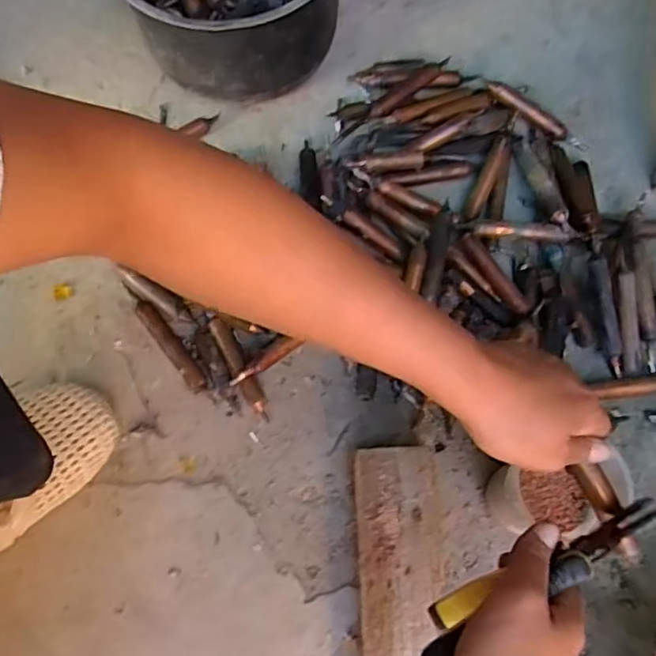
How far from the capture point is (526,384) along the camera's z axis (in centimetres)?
34.9

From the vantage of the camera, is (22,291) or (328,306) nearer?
(328,306)

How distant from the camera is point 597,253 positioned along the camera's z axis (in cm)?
60.4

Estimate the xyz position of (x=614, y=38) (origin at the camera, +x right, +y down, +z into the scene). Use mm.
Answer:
(333, -337, 718)

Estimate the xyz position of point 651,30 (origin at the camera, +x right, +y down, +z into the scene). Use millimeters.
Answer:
(371, -341, 708)

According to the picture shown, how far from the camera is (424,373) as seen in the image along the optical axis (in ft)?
1.097

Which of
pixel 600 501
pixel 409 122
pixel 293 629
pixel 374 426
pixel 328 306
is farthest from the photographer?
pixel 409 122

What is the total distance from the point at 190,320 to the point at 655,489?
0.476m

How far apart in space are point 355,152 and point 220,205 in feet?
1.366

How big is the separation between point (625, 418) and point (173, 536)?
440 mm

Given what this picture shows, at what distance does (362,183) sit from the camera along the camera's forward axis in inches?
25.25

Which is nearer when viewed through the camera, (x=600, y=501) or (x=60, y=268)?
(x=600, y=501)

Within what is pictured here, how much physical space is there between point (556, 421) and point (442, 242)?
290 millimetres

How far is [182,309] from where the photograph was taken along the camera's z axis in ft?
2.017

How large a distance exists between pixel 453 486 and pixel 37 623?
1.268 ft

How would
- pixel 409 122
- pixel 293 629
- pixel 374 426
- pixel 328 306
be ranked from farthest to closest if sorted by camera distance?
pixel 409 122 → pixel 374 426 → pixel 293 629 → pixel 328 306

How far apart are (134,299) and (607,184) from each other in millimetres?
523

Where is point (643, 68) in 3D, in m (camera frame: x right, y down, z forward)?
(0.356, -0.293, 0.697)

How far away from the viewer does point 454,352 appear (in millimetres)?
335

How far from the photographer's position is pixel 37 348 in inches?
24.43

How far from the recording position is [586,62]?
0.717 m

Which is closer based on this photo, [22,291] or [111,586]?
[111,586]

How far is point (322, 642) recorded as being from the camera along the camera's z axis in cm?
53.6
